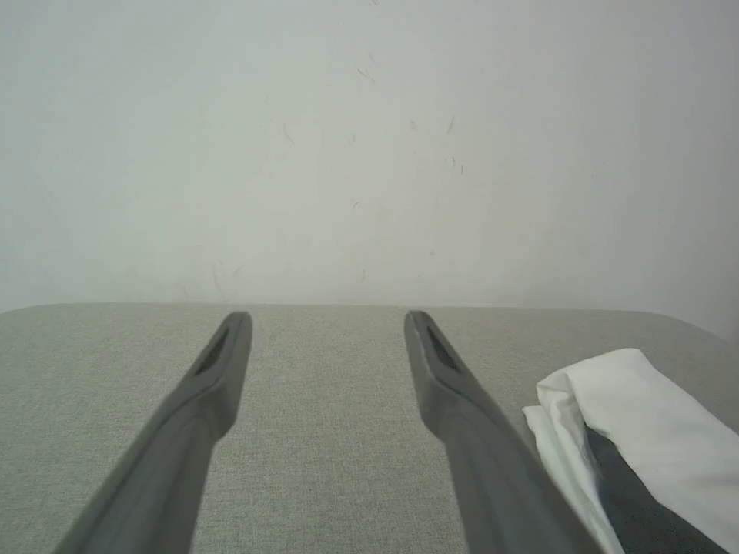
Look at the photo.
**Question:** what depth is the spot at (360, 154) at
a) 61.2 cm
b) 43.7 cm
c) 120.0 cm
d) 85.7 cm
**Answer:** a

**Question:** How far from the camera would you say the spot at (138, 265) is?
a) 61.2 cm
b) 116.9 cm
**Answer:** a

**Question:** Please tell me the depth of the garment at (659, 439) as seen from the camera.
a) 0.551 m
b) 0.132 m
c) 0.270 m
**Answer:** c

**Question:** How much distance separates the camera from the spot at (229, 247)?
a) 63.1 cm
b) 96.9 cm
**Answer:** a

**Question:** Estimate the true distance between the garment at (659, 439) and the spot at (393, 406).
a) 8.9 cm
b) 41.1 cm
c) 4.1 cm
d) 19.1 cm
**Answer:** d

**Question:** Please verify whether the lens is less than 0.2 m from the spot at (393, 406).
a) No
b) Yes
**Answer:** a

